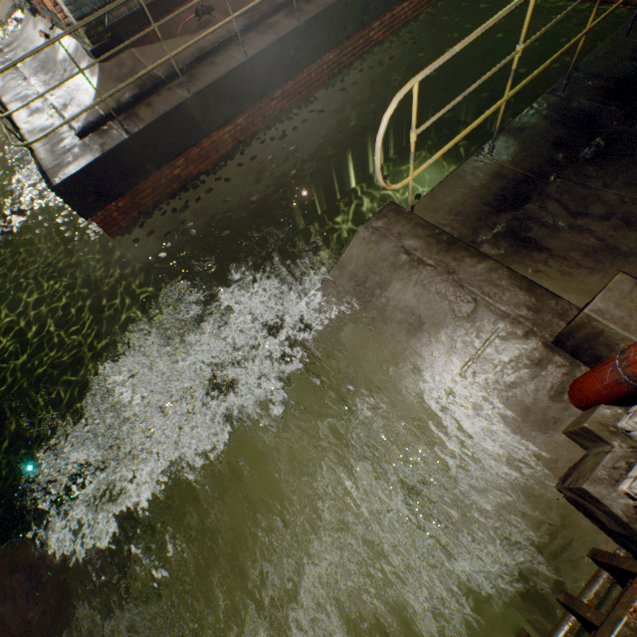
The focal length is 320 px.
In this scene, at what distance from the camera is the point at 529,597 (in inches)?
72.2

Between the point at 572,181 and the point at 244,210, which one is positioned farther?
the point at 244,210

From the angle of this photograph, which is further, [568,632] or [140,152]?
[140,152]

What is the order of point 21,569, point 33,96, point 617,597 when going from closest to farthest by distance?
point 617,597 < point 21,569 < point 33,96

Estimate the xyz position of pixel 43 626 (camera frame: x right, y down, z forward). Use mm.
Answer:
(-1882, 2106, 2178)

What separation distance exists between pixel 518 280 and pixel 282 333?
1976mm

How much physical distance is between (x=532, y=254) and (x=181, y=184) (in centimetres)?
617

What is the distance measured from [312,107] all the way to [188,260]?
175 inches

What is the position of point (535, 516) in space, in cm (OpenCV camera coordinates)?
(135, 122, 197)

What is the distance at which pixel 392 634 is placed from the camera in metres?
1.98

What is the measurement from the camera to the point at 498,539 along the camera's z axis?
6.48 ft

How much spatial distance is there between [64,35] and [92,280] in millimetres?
9068

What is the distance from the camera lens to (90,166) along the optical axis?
5.13 metres

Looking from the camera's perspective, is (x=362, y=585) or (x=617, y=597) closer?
(x=617, y=597)

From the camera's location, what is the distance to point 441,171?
10.1 meters

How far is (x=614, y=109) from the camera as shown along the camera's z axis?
10.9 feet

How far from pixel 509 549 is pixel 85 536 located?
9.98 ft

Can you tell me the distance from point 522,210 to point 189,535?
399 cm

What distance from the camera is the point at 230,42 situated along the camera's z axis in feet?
19.9

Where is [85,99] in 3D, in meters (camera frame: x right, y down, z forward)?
(-4.35, -4.09, 5.94)

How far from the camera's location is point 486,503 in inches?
81.4

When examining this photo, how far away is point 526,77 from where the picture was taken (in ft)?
26.2

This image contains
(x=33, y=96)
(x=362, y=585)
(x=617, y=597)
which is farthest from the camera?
(x=33, y=96)
